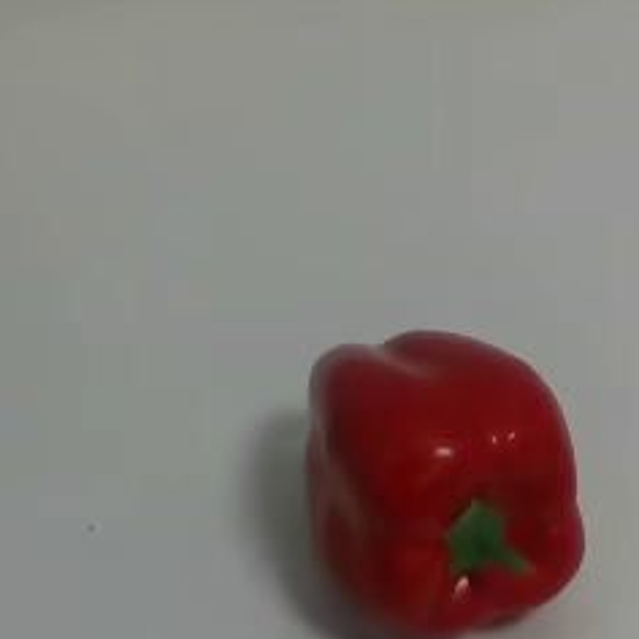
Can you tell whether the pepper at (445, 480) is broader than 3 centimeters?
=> yes
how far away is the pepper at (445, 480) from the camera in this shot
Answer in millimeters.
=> 413 millimeters
